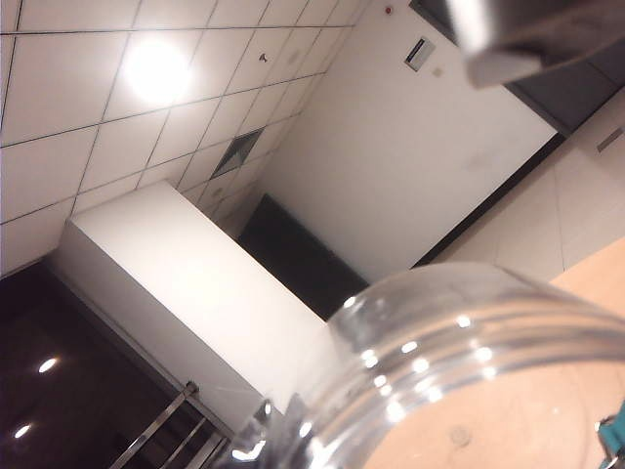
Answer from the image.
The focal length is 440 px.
dist the surface at (375, 47) to the surface at (334, 229)	1.94 metres
farther from lens, the surface at (170, 316) or the surface at (477, 254)	the surface at (477, 254)
true distance the surface at (188, 190) to the surface at (521, 240)	2.70 metres
